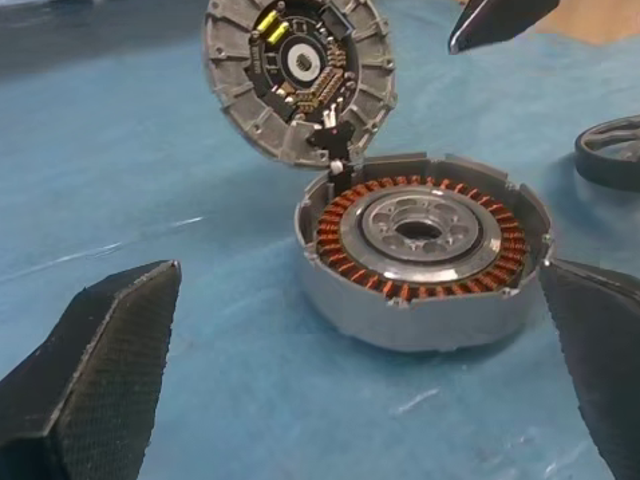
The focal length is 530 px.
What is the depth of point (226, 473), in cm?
14.9
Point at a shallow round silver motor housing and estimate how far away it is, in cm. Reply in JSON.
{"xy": [423, 236], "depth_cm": 19.4}
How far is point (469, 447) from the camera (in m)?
0.153
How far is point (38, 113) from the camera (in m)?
0.352
